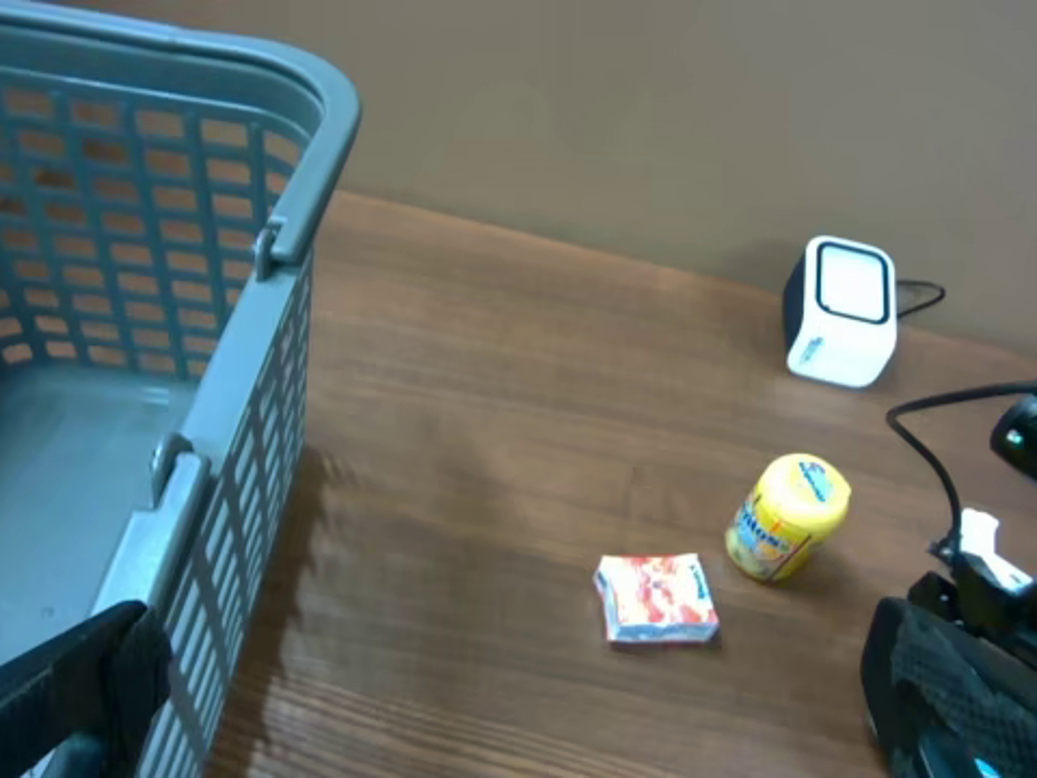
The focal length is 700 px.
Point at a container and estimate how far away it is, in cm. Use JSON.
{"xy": [85, 158], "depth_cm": 39.5}
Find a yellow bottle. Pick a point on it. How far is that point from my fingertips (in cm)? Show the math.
Where the fingertips would meet: at (508, 638), depth ~ 9.5 cm
Yellow bottle: at (789, 517), depth ~ 46.1 cm
Forward = object depth - fingertip depth = 46.1 - 9.5 = 36.6 cm
Right of the fingertips ~ 18.2 cm
Down from the fingertips ~ 5.0 cm
Straight-line distance = sqrt(forward**2 + right**2 + down**2) = sqrt(36.6**2 + 18.2**2 + 5.0**2) = 41.2 cm
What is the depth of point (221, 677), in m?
0.341
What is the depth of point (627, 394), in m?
0.624
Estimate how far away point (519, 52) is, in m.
0.647
